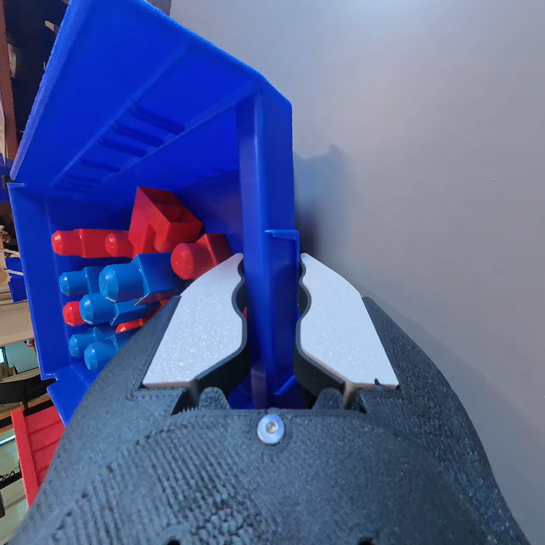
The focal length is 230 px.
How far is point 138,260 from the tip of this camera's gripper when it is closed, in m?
0.10

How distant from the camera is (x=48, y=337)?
0.842 ft

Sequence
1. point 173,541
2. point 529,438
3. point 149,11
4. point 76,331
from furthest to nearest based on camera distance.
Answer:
point 76,331
point 529,438
point 149,11
point 173,541

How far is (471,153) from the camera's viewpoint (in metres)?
0.09

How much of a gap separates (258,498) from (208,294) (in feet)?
0.22

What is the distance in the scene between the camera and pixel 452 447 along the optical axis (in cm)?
5.1

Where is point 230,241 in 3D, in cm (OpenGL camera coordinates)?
(-3.4, 2.5, -18.4)

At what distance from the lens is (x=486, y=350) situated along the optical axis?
0.10 meters

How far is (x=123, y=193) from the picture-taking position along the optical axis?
239 millimetres

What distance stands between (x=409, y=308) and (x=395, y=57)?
118 mm

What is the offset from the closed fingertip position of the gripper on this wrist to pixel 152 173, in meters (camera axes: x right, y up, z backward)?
(-0.097, 0.072, -0.041)

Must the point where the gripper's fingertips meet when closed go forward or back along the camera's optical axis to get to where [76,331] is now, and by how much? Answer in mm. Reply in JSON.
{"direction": "forward", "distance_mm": 127}

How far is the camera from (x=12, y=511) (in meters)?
3.38

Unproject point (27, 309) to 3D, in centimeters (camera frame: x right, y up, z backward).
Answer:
(-420.8, -63.0, -392.1)

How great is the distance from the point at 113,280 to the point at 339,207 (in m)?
0.15

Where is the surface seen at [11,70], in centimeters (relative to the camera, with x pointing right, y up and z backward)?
(-108.2, 83.7, -94.8)

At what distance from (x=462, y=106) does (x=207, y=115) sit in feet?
0.36

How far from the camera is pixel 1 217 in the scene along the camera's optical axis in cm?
157.4

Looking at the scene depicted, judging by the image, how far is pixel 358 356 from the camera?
70 millimetres

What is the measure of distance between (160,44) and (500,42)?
4.85 inches

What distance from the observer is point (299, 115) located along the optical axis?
0.453 feet

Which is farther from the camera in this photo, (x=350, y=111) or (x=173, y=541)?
(x=350, y=111)

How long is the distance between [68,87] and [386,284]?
0.562ft

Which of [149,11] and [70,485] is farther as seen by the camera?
[149,11]

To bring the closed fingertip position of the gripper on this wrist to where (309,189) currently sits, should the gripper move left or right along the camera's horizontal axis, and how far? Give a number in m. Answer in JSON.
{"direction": "right", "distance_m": 0.023}

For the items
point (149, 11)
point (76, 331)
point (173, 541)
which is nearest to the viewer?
point (173, 541)

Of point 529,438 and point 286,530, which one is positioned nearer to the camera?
point 286,530
